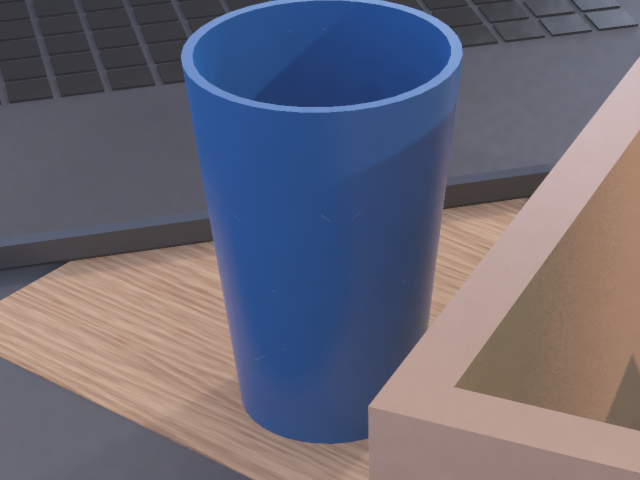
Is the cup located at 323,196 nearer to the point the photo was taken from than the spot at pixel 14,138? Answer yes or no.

yes

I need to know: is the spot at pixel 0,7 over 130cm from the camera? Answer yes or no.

no

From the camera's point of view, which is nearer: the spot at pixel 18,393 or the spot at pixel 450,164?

spot at pixel 18,393

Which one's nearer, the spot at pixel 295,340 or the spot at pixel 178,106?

spot at pixel 295,340

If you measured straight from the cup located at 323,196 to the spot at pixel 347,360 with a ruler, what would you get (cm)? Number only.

5.5

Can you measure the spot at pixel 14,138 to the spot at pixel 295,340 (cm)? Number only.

20.3

